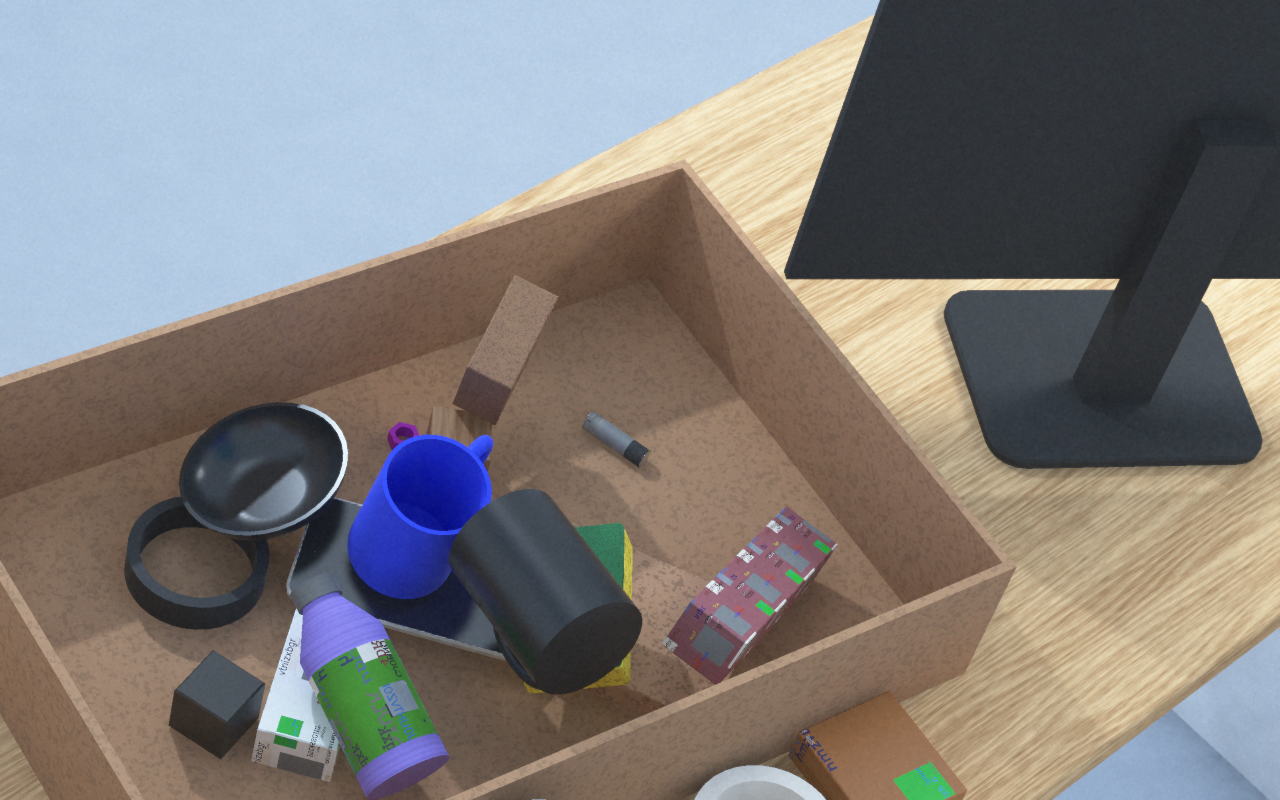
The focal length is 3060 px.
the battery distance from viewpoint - 2.14 m.
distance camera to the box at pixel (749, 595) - 1.98 m.
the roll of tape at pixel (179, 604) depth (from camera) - 1.96 m.
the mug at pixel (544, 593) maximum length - 0.13 m.
